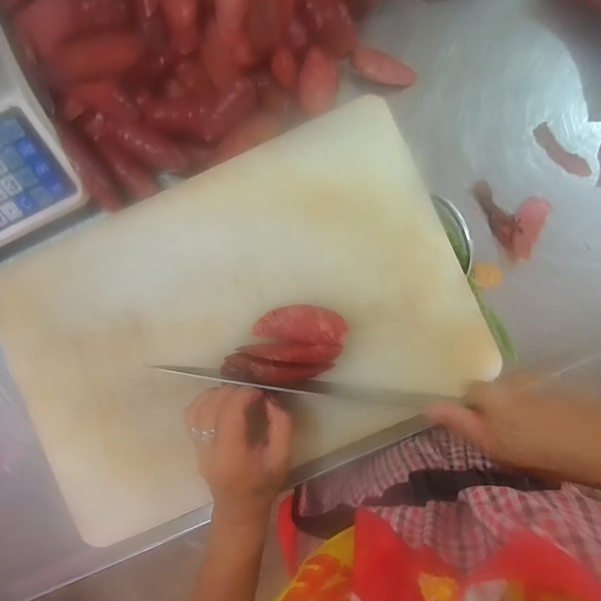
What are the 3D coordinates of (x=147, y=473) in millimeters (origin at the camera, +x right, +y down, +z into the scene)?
(-150, 170, 360)

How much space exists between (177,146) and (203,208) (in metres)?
0.066

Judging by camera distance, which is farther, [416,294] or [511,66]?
[511,66]

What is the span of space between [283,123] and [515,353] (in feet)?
1.015

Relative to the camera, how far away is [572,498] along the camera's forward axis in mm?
202

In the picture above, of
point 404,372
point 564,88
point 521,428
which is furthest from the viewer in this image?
point 564,88

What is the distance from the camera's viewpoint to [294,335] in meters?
0.342

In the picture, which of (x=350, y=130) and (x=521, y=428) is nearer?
(x=521, y=428)

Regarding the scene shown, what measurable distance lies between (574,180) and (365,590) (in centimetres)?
39.6

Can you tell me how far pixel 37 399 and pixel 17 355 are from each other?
1.92 inches

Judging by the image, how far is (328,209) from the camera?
358 mm

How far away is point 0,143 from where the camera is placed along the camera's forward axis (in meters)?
0.352

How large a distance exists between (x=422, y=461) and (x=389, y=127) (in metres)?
0.305

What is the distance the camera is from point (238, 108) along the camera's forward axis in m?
0.375

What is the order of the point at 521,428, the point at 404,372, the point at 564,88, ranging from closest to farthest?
the point at 521,428
the point at 404,372
the point at 564,88

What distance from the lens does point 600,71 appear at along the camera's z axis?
37.9cm

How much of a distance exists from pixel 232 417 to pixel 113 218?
0.776ft

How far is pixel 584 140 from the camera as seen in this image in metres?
0.373

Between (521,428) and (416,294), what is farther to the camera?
(416,294)

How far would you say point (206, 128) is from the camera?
14.91 inches

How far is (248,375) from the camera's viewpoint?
0.324 meters

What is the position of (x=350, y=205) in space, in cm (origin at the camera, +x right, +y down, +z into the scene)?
(4.6, -8.7, 35.7)

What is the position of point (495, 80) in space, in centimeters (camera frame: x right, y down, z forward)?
(19.5, -21.7, 39.0)
